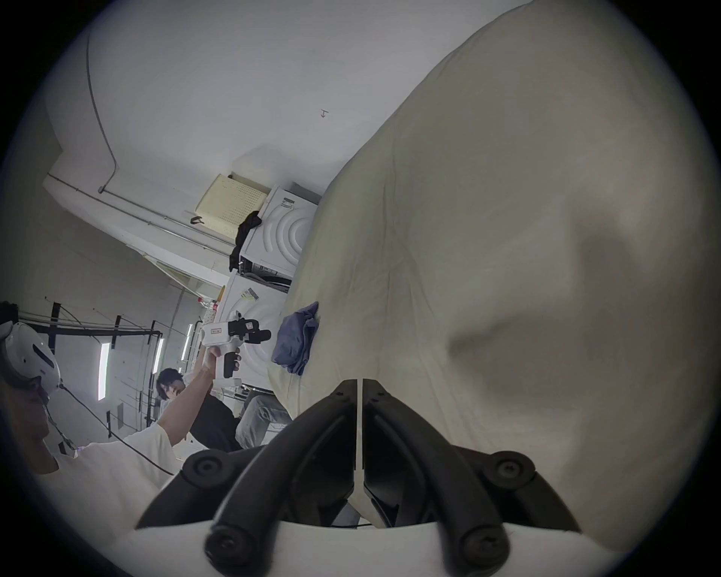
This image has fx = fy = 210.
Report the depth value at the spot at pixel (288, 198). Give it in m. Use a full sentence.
In camera coordinates, the spot at pixel (288, 198) has a depth of 1.288 m.
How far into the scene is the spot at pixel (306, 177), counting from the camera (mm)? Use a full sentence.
The spot at pixel (306, 177) is at a depth of 1304 mm.
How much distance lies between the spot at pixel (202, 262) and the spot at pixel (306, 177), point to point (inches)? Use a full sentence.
Measured in 3D, the distance from the spot at pixel (202, 262) to the spot at pixel (306, 177) is 51.6 in.
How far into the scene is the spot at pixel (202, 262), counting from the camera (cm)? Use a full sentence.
The camera is separated from the spot at pixel (202, 262) by 167.9 cm.
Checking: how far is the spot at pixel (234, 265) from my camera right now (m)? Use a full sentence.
The spot at pixel (234, 265) is at a depth of 1.292 m.
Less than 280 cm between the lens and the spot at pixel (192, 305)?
no
